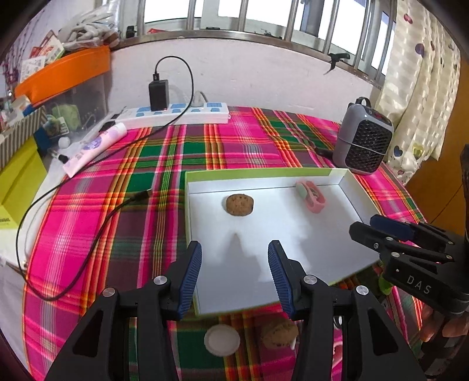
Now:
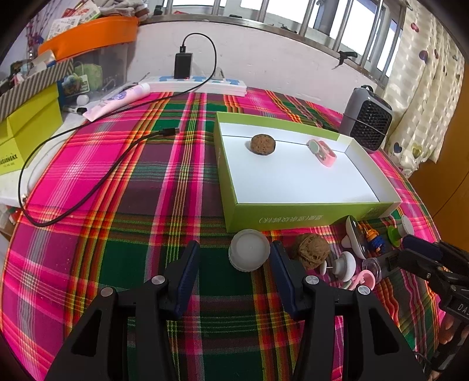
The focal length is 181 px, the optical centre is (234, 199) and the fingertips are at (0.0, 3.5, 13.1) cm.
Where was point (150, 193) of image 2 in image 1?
[129, 277]
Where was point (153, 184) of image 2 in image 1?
[130, 265]
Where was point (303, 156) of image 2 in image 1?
[288, 204]
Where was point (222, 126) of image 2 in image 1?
[192, 188]
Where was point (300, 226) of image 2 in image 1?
[272, 306]
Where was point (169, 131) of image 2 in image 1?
[141, 196]
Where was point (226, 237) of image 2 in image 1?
[200, 322]
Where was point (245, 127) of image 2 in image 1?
[220, 182]
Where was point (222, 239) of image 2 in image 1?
[197, 324]
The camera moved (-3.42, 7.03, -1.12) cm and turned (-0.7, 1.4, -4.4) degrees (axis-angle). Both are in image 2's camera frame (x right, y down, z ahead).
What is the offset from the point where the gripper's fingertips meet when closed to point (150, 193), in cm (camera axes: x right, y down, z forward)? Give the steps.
In image 1: (129, 277)
Lens distortion: too large to triangulate
Depth by eye ~ 15.1 cm
Right of the camera ~ -7.6 cm
Down from the camera ~ -0.5 cm
Offset = (right, down, depth) - fingertips = (-7.6, -0.5, 15.1) - (0.0, 3.5, 13.1) = (-7.6, -4.0, 2.0) cm
If I closed now, would that point be between the fingertips? no
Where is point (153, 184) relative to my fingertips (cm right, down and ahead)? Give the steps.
In image 1: (130, 265)
Lens distortion: too large to triangulate
Depth by eye ~ 15.9 cm
Right of the camera ~ -7.7 cm
Down from the camera ~ -1.4 cm
Offset = (right, down, depth) - fingertips = (-7.7, -1.4, 15.9) - (0.0, 3.5, 13.1) = (-7.7, -4.9, 2.8) cm
If I closed now, would that point be between the fingertips? no
